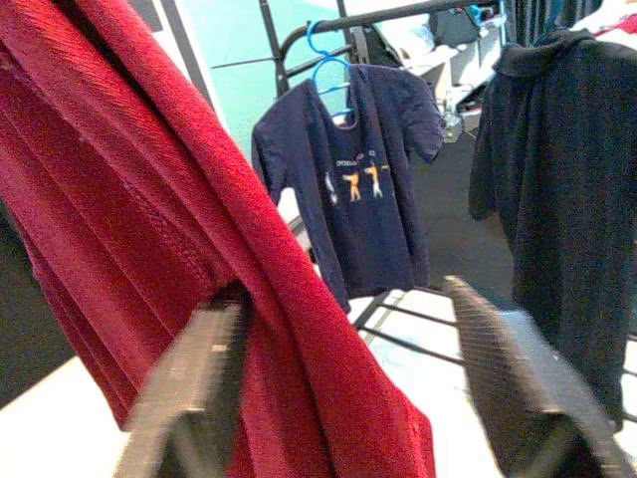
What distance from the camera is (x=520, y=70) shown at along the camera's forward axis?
1.784 feet

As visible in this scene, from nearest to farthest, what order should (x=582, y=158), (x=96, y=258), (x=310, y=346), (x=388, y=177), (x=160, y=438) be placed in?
(x=160, y=438) < (x=310, y=346) < (x=96, y=258) < (x=582, y=158) < (x=388, y=177)

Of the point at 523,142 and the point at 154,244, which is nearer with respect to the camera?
the point at 154,244

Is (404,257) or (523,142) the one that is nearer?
(523,142)

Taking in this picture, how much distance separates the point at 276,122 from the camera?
77.0cm

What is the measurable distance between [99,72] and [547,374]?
98mm

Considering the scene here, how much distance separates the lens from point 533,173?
578 mm

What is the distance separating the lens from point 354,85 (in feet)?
2.431

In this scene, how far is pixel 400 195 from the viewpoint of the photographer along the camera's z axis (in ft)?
2.677

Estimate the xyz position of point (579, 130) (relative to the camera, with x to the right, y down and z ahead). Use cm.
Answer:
(33.1, -12.4, 49.6)

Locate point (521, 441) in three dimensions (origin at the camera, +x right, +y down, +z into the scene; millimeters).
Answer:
(36, 37, 69)

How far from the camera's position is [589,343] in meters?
0.613

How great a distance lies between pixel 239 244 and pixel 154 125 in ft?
0.092

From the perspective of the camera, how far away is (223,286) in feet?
0.305

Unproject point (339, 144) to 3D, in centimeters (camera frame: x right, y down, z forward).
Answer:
(4.8, -16.8, 78.3)

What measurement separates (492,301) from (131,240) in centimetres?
9.3

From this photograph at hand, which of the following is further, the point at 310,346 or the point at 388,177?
the point at 388,177

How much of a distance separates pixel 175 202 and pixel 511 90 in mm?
614

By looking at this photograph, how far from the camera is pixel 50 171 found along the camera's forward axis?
0.105 metres

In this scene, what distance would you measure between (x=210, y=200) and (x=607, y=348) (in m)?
0.718

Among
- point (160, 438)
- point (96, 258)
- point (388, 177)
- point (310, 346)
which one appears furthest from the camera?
point (388, 177)

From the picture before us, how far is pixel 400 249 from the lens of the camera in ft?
2.801

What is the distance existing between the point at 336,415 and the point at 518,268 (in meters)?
0.662
